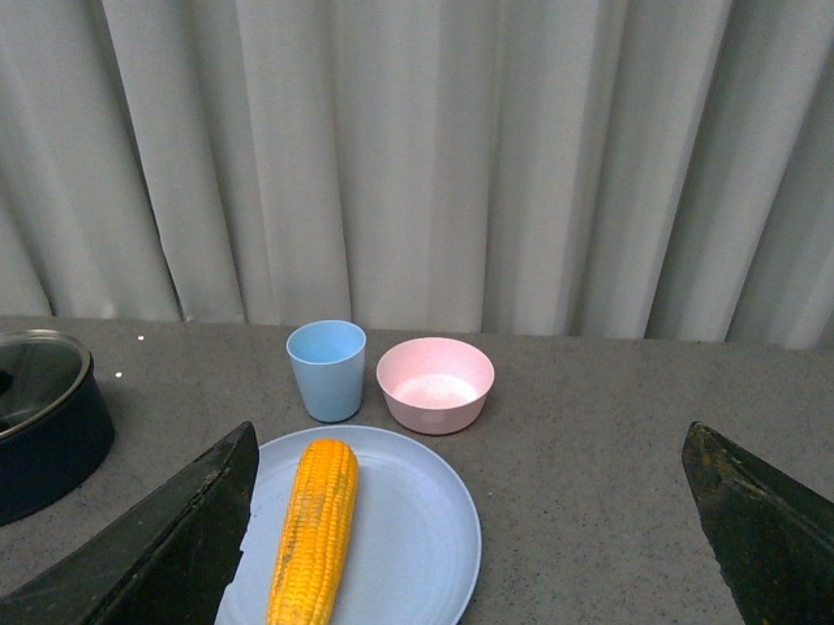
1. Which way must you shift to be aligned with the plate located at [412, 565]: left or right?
left
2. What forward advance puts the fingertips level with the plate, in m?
0.166 meters
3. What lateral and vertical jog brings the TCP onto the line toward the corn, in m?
0.079 meters to the left, 0.241 meters down
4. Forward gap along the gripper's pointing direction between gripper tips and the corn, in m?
0.178 meters
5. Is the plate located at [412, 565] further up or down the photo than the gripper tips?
down
